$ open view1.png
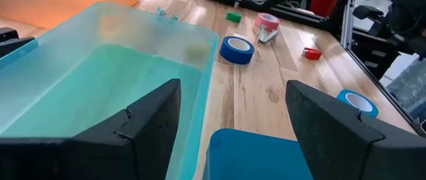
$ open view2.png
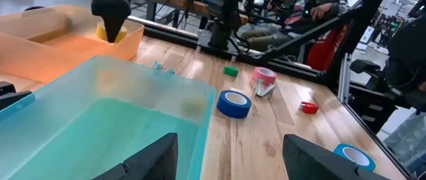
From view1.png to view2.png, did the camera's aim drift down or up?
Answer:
up
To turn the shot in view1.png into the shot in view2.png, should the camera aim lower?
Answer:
no
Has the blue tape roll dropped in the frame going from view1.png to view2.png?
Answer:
yes
